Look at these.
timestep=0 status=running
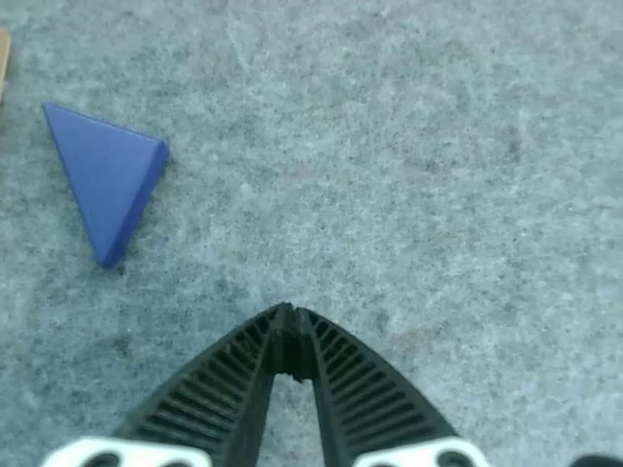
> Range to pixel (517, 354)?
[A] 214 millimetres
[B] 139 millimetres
B
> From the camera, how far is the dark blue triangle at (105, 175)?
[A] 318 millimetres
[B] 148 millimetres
B
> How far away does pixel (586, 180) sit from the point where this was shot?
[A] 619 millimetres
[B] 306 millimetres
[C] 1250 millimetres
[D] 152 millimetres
D
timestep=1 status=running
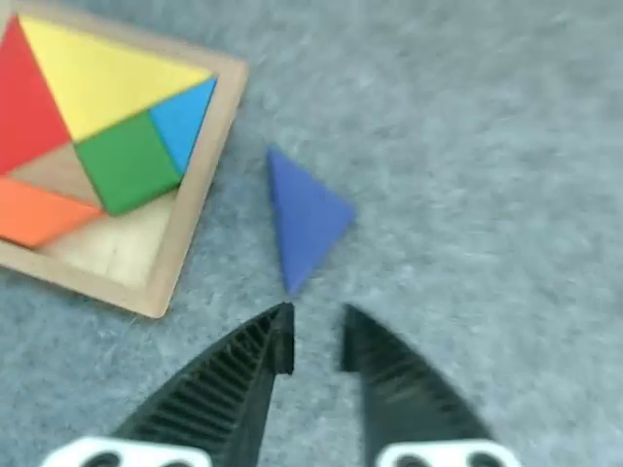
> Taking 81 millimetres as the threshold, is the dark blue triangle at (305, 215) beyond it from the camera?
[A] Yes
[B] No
A
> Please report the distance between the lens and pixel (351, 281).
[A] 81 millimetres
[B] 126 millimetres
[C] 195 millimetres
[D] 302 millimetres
C
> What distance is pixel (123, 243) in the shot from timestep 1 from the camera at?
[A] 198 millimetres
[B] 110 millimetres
A
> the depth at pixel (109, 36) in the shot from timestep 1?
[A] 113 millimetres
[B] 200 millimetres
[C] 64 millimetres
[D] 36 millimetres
B
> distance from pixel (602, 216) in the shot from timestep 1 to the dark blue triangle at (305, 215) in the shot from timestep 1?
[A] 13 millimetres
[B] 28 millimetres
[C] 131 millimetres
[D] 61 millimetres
C
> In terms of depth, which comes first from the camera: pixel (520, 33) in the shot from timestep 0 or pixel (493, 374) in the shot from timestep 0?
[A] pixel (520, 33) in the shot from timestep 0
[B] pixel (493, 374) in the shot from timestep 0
B
